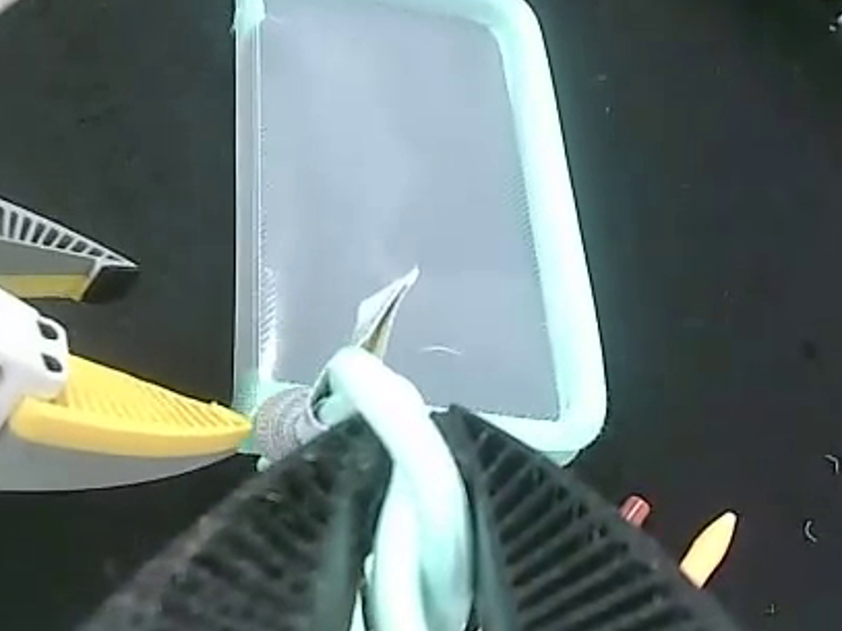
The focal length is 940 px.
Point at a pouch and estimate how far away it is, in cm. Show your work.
Location: (398, 205)
Opposite edges: (236, 192), (571, 184)
Size in the image = √((571 − 236)² + (192 − 184)²) = 335 px
Physical size ≈ 13.0 cm
Depth = focal length × physical size ÷ size in the image = 940 × 13.0 ÷ 335 = 36.5 cm
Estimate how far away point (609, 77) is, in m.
0.410
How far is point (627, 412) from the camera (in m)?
0.353
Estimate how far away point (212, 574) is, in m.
0.097
